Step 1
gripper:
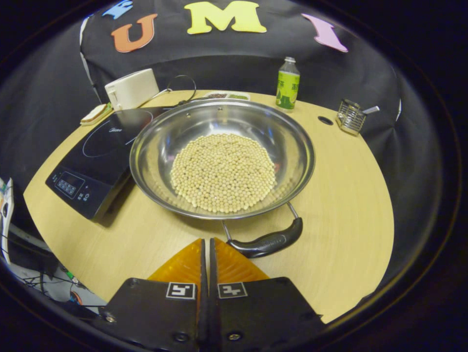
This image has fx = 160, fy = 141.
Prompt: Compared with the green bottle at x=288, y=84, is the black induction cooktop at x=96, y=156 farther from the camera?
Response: No

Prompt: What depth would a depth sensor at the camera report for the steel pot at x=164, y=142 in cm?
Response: Roughly 25.7 centimetres

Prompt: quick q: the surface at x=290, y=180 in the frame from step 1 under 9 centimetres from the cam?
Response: No

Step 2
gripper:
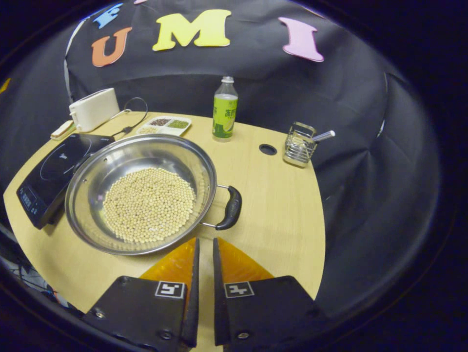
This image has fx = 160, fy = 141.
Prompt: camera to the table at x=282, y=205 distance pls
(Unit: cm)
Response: Roughly 30.9 centimetres

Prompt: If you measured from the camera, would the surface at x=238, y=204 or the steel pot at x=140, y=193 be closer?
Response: The surface at x=238, y=204

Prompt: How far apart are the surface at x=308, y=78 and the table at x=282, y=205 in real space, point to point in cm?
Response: Roughly 56.7 centimetres

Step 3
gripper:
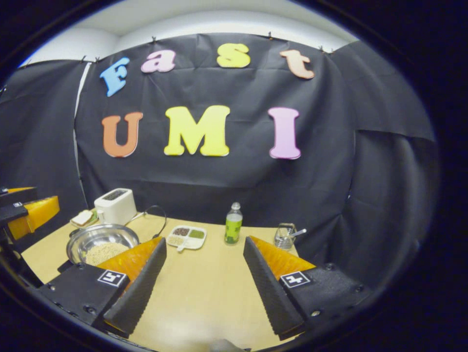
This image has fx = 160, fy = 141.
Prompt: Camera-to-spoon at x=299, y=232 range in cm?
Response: Roughly 52.3 centimetres

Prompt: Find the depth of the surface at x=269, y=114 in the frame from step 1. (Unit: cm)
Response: Roughly 27.6 centimetres

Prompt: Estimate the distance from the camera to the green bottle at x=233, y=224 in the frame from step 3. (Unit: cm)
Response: Roughly 56.4 centimetres

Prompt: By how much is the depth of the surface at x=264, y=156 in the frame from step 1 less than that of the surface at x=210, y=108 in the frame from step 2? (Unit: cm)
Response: 36.2 centimetres

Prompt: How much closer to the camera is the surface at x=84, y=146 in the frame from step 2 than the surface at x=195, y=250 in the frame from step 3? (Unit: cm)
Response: 26.3 centimetres

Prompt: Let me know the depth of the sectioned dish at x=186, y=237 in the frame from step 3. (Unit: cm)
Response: Roughly 59.5 centimetres

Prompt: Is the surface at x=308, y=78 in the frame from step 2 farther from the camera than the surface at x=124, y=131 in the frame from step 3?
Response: No

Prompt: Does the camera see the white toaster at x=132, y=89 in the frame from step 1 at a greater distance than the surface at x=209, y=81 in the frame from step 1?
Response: No

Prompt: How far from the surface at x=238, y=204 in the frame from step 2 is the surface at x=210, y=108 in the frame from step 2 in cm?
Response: Roughly 58.6 centimetres

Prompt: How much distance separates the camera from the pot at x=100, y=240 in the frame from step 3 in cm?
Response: Roughly 36.5 centimetres

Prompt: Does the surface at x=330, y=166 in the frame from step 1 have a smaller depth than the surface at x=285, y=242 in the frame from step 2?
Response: No

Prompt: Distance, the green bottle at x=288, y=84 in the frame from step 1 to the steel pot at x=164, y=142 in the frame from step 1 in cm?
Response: Roughly 37.5 centimetres

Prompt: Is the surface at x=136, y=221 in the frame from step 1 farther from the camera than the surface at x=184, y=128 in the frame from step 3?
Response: No

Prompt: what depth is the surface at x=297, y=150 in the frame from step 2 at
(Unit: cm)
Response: Roughly 38.5 centimetres

